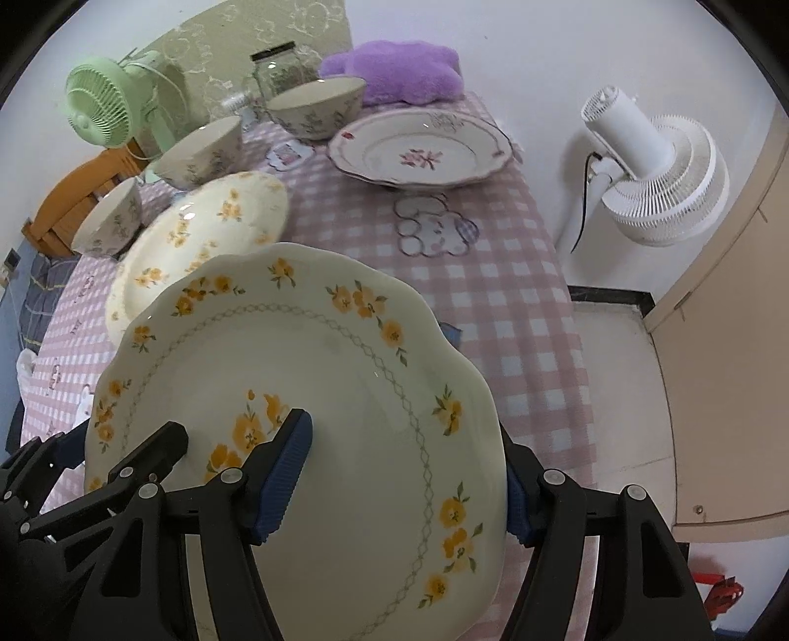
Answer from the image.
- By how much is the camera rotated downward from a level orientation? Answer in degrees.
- 59°
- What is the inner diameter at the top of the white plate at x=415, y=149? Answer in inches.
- 6.4in
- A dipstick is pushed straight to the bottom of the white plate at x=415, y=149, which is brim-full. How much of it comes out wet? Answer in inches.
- 1.1in
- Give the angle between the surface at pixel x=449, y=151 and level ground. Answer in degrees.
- 6°
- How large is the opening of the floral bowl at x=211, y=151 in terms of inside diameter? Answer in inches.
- 4.5in
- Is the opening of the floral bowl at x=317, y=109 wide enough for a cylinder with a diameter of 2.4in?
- yep
